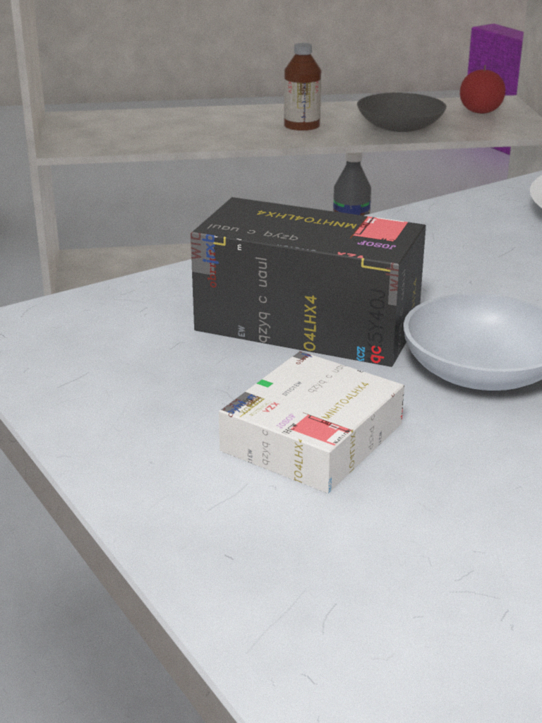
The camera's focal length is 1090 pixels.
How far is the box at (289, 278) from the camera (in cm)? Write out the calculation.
True span ≈ 15.4 cm
Endpoints: (191, 264), (420, 297)
Span in pixels = √((420 - 191)² + (297 - 264)²) = 231 px
Depth = focal length × true span / span in pixels = 1090 × 15.4 / 231 = 72.7 cm
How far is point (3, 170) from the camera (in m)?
3.339
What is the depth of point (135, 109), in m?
1.996
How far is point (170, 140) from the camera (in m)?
1.844
